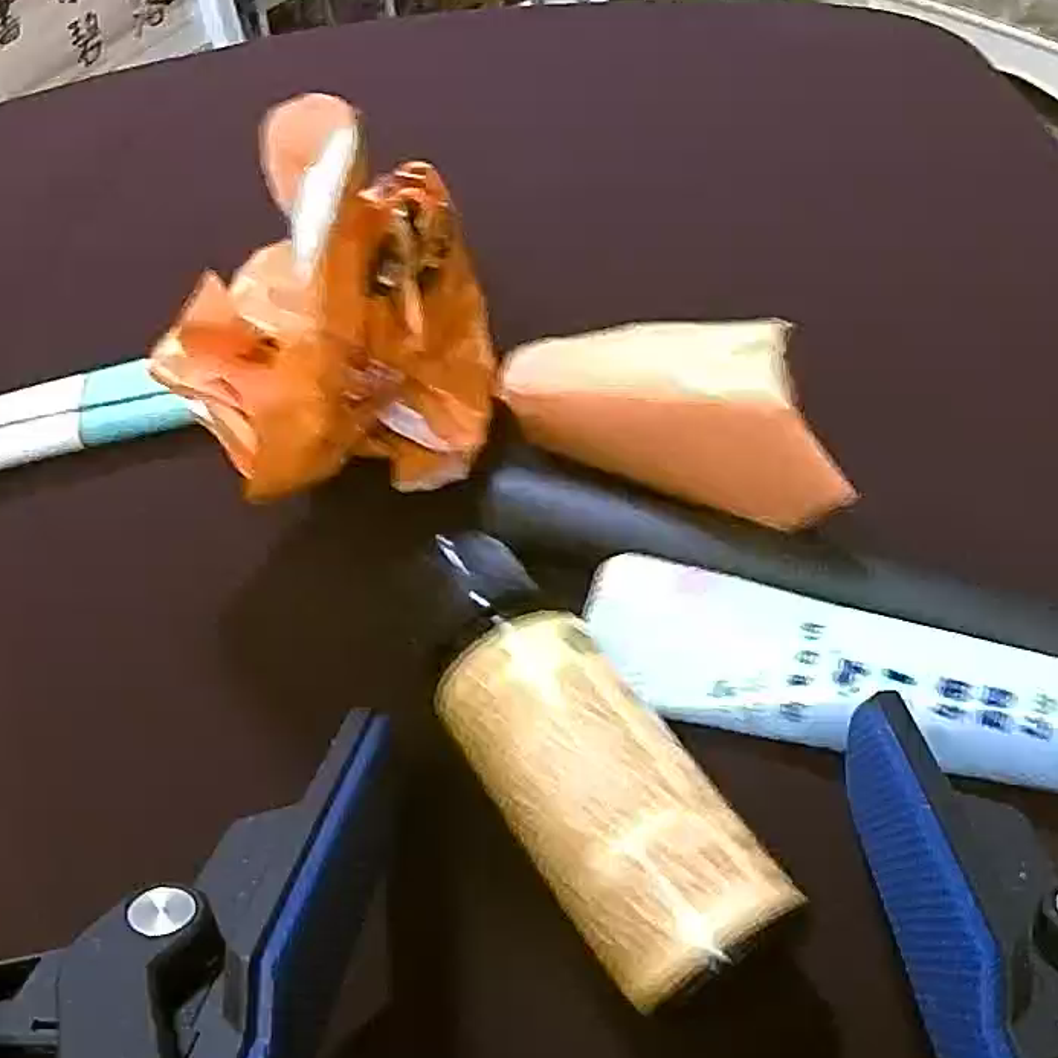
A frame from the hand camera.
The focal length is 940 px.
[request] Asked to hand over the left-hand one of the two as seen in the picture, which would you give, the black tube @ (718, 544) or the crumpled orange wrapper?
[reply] the crumpled orange wrapper
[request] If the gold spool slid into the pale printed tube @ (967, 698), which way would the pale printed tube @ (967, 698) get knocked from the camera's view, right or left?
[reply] right
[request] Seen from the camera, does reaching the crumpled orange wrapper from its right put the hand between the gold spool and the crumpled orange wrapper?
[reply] yes
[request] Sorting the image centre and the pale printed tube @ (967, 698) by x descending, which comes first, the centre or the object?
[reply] the object
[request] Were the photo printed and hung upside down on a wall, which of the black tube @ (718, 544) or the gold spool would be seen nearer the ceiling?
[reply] the gold spool
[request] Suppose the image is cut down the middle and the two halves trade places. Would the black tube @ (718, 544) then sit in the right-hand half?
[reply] no
